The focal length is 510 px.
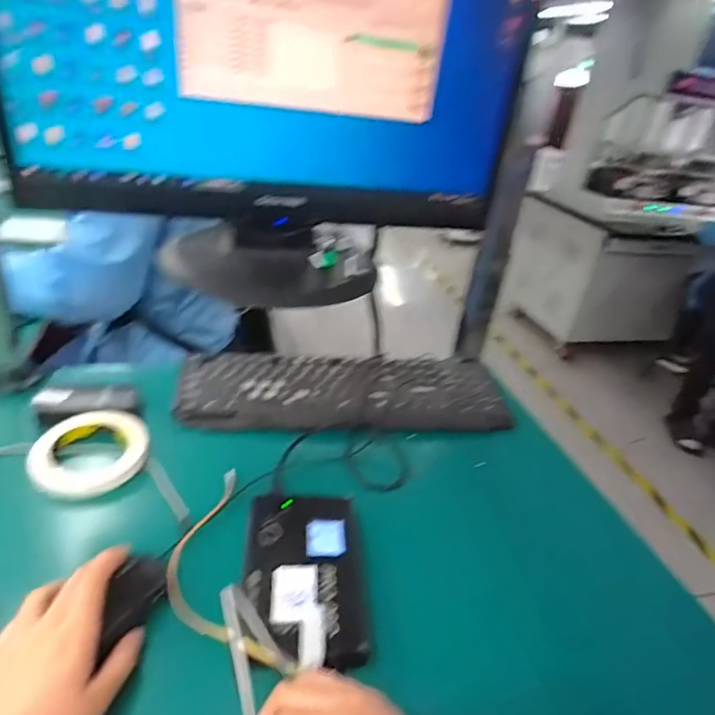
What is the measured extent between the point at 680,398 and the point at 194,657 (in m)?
2.160

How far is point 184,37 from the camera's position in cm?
44.6

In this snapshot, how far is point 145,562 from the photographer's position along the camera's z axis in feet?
1.389

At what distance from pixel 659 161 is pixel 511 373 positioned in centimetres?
104.6

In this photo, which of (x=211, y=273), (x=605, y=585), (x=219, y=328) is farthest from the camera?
(x=219, y=328)

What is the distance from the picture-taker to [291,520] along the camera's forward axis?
471mm

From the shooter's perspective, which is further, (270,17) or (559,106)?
(559,106)

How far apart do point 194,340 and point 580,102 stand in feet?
7.141

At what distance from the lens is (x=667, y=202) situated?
2.441 metres

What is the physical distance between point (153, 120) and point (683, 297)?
7.161 feet

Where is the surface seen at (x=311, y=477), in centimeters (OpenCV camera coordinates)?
(-4.9, 12.8, 54.4)

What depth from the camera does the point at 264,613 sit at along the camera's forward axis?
1.278 feet

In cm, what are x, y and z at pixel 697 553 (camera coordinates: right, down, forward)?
(104.4, 60.1, 156.3)

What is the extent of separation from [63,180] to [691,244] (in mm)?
2239

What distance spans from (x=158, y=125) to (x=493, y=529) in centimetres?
52.7

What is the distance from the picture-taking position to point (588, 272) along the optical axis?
2330 mm

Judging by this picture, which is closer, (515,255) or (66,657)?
(66,657)

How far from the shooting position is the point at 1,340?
626mm

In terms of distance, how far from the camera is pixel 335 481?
546mm

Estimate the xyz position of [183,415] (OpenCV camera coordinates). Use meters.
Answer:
(-0.203, 0.067, 0.594)

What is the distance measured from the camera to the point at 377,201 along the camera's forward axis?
0.588m

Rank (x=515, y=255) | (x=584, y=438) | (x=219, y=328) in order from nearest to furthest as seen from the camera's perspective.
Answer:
(x=219, y=328) < (x=584, y=438) < (x=515, y=255)

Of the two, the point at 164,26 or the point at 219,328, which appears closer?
the point at 164,26
